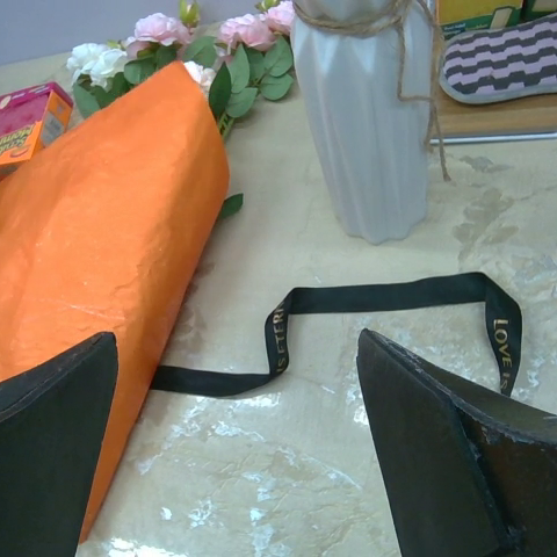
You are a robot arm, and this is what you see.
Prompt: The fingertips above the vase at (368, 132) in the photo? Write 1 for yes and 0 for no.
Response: 0.

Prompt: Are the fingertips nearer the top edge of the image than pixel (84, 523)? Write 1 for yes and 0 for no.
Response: 1.

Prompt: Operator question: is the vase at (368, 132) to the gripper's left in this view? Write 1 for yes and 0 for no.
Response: 0

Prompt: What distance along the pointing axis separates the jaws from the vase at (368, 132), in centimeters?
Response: About 17.0 cm along the axis.

